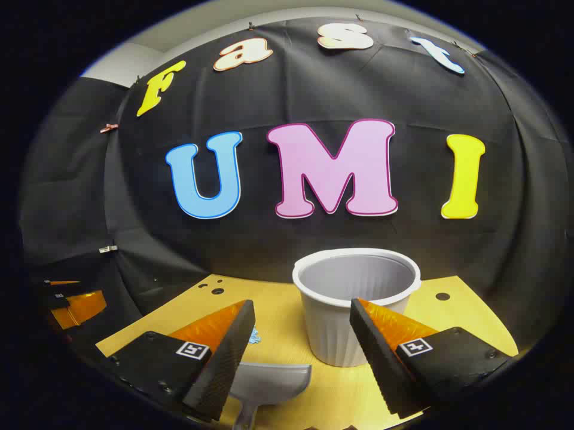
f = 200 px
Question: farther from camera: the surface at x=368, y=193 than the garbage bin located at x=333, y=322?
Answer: yes

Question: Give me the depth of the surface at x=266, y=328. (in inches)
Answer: 17.5 inches

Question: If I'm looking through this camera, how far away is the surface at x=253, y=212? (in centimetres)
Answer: 60.1 centimetres

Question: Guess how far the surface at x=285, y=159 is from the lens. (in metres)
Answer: 0.528 metres

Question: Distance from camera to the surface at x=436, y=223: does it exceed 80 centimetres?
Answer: no

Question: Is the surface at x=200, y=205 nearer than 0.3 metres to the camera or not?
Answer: no

